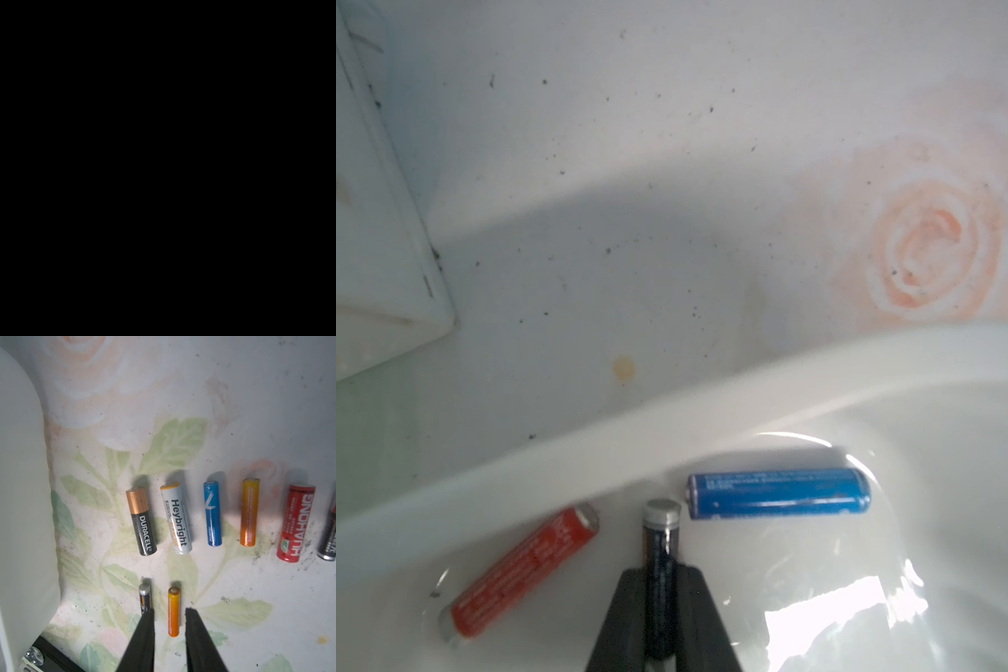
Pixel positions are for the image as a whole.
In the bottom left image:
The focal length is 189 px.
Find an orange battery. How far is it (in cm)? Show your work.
Position in the image: (173, 615)
Edges: (172, 637), (174, 587)
Size in the image = sqrt((174 - 172)^2 + (637 - 587)^2) = 50 px
Real size: about 4.5 cm
Depth = focal length * real size / size in the image = 189 * 4.5 / 50 = 17.0 cm
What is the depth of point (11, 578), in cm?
12.0
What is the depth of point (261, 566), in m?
0.14
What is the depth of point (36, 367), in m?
0.13
